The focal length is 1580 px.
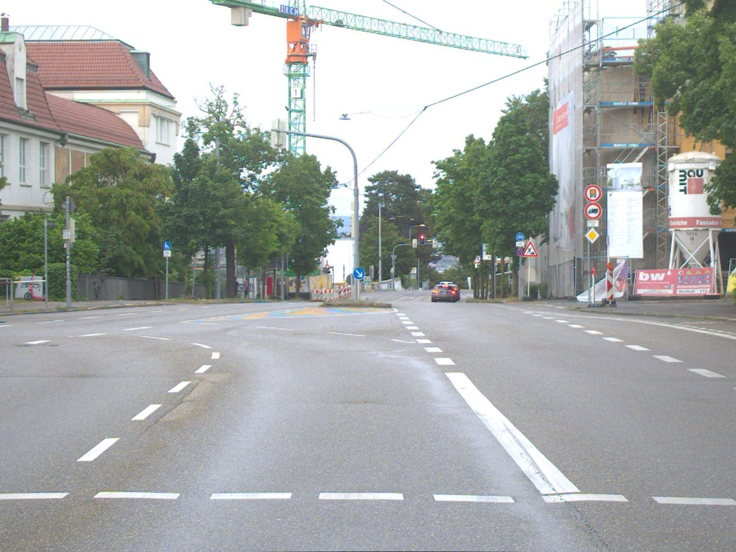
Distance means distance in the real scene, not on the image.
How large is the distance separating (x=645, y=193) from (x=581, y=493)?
62.8 m

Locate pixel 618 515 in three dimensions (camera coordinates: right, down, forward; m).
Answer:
(1.49, 1.42, 9.37)

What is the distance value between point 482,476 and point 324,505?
1.75 metres

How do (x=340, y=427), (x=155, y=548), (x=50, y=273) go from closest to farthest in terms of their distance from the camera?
1. (x=155, y=548)
2. (x=340, y=427)
3. (x=50, y=273)

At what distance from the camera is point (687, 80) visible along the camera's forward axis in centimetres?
5229

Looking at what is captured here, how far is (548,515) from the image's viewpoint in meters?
9.32

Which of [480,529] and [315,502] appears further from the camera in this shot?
[315,502]

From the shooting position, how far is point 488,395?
17.3 metres

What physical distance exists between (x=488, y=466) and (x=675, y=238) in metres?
66.2

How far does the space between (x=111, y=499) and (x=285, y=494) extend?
3.68 ft

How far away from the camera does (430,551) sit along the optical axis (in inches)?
323

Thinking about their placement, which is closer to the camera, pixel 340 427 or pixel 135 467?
pixel 135 467

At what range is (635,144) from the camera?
75145mm

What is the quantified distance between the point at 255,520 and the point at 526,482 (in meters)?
2.25

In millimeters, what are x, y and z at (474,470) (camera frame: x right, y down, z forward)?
(763, 1384, 11292)

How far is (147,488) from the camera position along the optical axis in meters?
10.3

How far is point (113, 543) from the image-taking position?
8298 millimetres

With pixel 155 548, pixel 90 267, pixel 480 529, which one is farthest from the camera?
pixel 90 267

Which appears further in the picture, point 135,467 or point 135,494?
point 135,467

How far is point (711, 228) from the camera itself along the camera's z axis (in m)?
70.5

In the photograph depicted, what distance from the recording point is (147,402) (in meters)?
16.4

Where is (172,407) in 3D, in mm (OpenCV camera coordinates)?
(-1985, 1323, 16023)

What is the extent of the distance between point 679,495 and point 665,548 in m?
1.98
